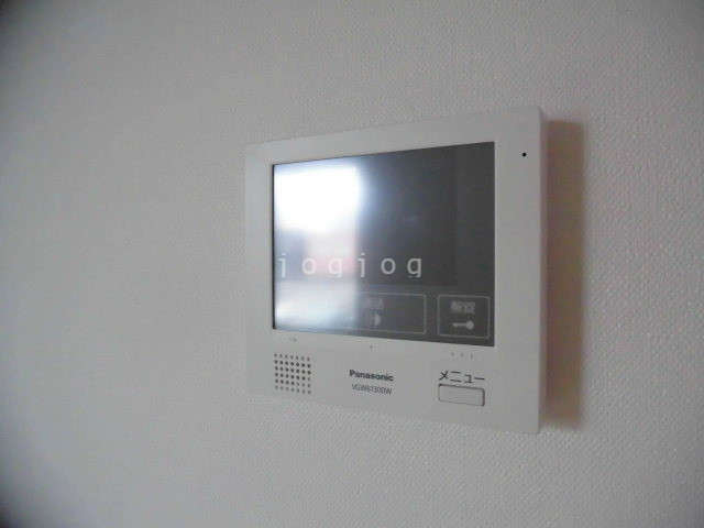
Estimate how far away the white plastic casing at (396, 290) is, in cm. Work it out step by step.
Edges: (478, 113), (478, 427)
True size ≈ 17.8 cm
Apparent size = 427 - 113 = 314 px
Focal length ≈ 490 px
Depth = focal length · true size / apparent size = 490 · 17.8 / 314 = 27.8 cm
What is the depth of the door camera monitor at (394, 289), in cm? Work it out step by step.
Edges: (516, 108), (516, 433)
True size ≈ 18.4 cm
Apparent size = 433 - 108 = 325 px
Depth = focal length · true size / apparent size = 490 · 18.4 / 325 = 27.7 cm
